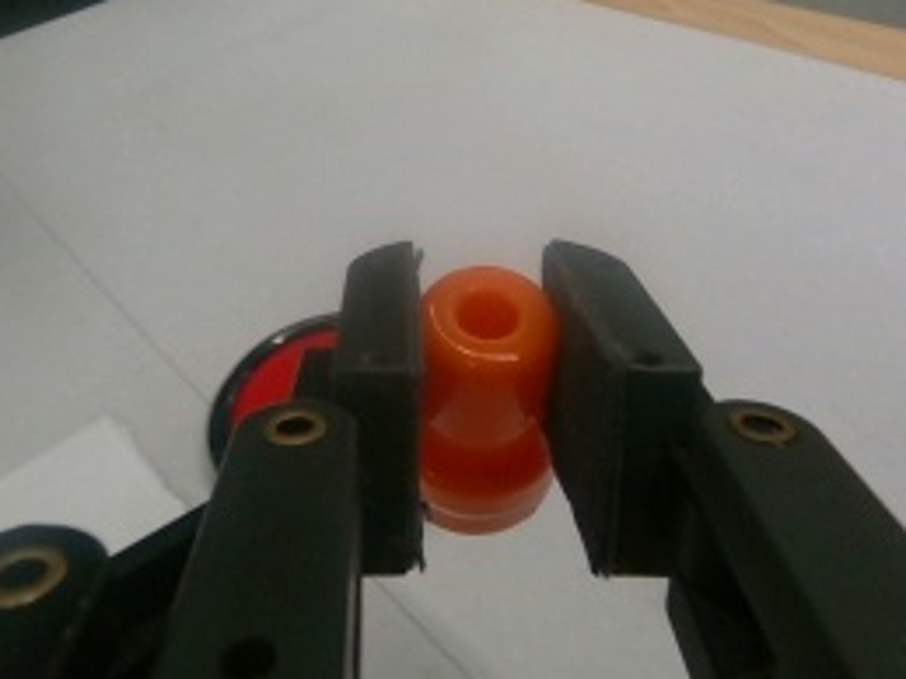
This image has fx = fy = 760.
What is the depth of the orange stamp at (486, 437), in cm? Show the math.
Actual size ≈ 3.5 cm
Endpoints: (484, 534), (491, 268)
Size in pixels = √((491 - 484)² + (534 - 268)²) = 266 px
Depth = focal length × actual size / size in pixels = 760 × 3.5 / 266 = 10.0 cm
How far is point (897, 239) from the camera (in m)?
0.242
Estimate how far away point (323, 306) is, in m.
0.250
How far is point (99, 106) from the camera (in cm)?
38.3
